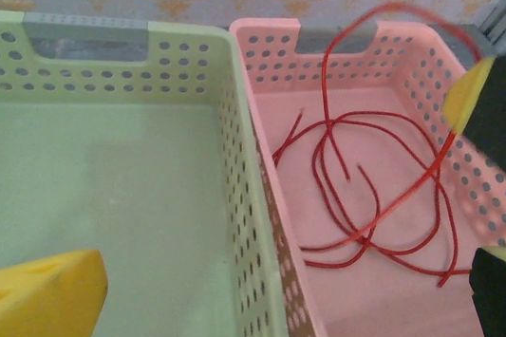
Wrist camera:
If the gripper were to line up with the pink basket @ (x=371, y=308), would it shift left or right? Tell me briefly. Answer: The pink basket @ (x=371, y=308) is positioned to the gripper's right.
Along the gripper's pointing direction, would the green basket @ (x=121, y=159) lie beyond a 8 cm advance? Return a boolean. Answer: True
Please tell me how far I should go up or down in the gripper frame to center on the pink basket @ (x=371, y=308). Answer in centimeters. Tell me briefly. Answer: Shift 16.4 cm down.
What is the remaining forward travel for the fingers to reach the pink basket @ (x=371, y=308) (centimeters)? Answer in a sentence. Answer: Measured along the approach axis, the fingertips are short of the pink basket @ (x=371, y=308) by 11.9 cm.
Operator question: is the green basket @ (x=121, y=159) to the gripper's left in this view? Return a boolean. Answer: True
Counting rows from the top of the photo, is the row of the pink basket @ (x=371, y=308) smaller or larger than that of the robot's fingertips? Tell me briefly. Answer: The row number is larger for the pink basket @ (x=371, y=308).
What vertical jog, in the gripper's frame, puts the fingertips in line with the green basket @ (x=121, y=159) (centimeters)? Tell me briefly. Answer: Move 7.7 cm down.
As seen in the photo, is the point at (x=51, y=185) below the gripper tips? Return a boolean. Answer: False.
